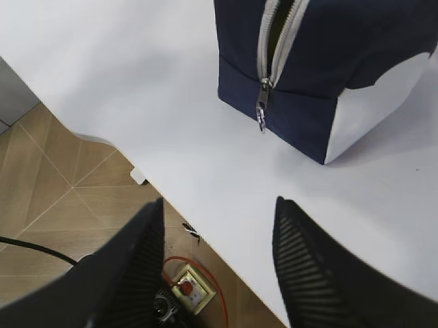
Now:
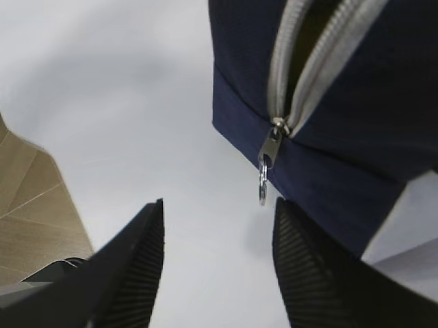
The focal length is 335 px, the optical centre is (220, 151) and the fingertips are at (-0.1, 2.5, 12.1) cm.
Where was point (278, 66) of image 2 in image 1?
[262, 46]
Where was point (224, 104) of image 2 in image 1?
[228, 80]
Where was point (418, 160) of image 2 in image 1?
[338, 82]
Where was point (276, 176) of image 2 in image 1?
[268, 116]
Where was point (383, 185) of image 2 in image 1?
[327, 103]
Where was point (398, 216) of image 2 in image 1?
[338, 123]
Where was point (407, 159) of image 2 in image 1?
[333, 83]
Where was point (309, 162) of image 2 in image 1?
[287, 101]
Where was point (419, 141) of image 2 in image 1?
[336, 71]
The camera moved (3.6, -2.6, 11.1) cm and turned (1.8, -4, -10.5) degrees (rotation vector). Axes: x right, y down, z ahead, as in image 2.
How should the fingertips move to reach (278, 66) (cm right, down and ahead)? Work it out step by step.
Same point in image 1: (262, 46)
Lens distortion: small
Without the rotation = (262, 46) rotated by (-1.8, 4, 10.5) degrees = (303, 68)
Disparity in x = 303 - 278 = 25 px
Pixels from centre = 303 - 220 = 83 px
Depth = (focal length · move right - pixels from centre · move ahead) / disparity = (335 · 3.6 - 83 · 11.1) / 25 = (1206 - 921.3) / 25 = 284.7 / 25 = 11.4 cm
Right of the camera = (x - centre x) · depth / focal length = (278 - 220) · 11.4 / 335 = 2.0 cm
Down from the camera = (y - centre y) · depth / focal length = (66 - 151) · 11.4 / 335 = -2.9 cm
From the fingertips = (right, down, depth) - fingertips = (2.0, -2.9, 11.4) - (-0.1, 2.5, 12.1) = (2.1, -5.4, -0.7) cm
Between the fingers? no
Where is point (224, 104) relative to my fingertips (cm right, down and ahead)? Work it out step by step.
Same point in image 1: (228, 80)
Lens distortion: small
Without the rotation = (228, 80) rotated by (-1.8, 4, 10.5) degrees = (263, 95)
Disparity in x = 263 - 224 = 39 px
Pixels from centre = 263 - 220 = 43 px
Depth = (focal length · move right - pixels from centre · move ahead) / disparity = (335 · 3.6 - 43 · 11.1) / 39 = (1206 - 477.3) / 39 = 728.7 / 39 = 18.7 cm
Right of the camera = (x - centre x) · depth / focal length = (224 - 220) · 18.7 / 335 = 0.2 cm
Down from the camera = (y - centre y) · depth / focal length = (104 - 151) · 18.7 / 335 = -2.6 cm
From the fingertips = (right, down, depth) - fingertips = (0.2, -2.6, 18.7) - (-0.1, 2.5, 12.1) = (0.3, -5.1, 6.6) cm
Between the fingers? no
